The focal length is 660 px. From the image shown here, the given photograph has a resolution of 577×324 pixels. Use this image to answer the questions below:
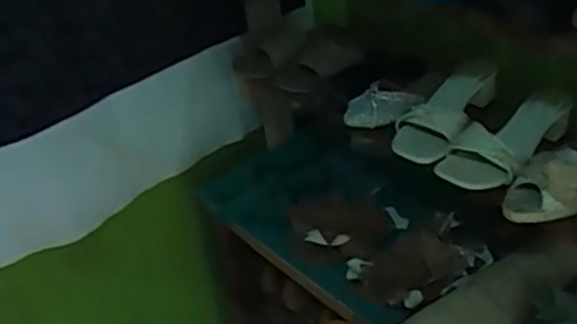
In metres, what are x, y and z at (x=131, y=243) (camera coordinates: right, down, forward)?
(-0.295, 0.152, 1.237)

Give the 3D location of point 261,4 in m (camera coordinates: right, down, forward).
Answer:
(-0.043, -0.254, 1.062)

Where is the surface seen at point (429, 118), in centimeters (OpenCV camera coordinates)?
(19.8, -6.1, 93.0)

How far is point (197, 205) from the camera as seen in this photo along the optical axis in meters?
1.26

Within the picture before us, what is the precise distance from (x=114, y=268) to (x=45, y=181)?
0.767 ft

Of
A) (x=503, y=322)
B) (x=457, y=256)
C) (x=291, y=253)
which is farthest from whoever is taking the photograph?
(x=291, y=253)

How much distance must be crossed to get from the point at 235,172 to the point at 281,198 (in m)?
0.11

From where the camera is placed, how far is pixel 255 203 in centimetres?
122.0

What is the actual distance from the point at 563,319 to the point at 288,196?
52.4 cm

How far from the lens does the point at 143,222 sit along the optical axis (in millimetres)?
1231

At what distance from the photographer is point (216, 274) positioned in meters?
1.33

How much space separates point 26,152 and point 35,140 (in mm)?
27

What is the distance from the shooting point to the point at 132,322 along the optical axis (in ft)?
4.44

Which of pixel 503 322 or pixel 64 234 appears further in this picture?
pixel 64 234

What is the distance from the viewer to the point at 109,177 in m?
1.18

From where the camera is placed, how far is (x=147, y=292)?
1.32 m

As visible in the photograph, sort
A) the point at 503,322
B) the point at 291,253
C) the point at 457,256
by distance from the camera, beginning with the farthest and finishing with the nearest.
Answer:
the point at 291,253 → the point at 457,256 → the point at 503,322

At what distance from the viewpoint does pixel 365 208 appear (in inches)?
45.13

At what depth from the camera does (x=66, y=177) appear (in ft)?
3.73

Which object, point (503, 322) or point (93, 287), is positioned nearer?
point (503, 322)

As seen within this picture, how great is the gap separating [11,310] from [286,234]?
535 millimetres

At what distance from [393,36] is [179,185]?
48.6 cm
